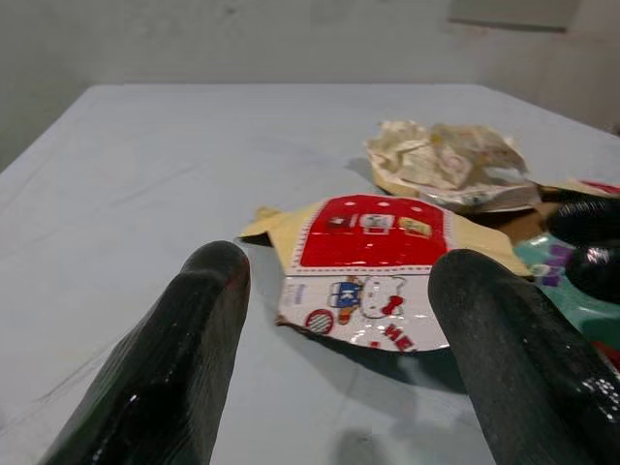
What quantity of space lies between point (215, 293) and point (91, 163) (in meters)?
0.373

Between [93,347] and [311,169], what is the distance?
255 millimetres

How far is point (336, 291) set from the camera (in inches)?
7.88

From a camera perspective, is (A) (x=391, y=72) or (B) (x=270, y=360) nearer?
(B) (x=270, y=360)

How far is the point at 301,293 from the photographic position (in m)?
0.206

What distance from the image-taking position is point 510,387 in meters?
0.068

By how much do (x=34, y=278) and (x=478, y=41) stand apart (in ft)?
3.094

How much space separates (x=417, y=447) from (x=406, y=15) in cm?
91.1

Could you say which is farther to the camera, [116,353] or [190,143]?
[190,143]

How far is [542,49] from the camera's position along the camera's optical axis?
883 mm

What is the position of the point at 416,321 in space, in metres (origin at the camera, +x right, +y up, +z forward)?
(0.045, -0.040, 0.175)

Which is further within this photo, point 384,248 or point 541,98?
point 541,98

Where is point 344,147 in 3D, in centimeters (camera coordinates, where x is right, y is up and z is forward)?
(3.3, 9.6, 44.7)

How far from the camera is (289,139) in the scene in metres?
0.461

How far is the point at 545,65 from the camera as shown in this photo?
0.898m

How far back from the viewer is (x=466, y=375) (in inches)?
3.39

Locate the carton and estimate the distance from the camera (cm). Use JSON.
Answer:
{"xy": [373, 256], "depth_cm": 21.0}

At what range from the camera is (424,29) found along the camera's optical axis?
2.824 feet
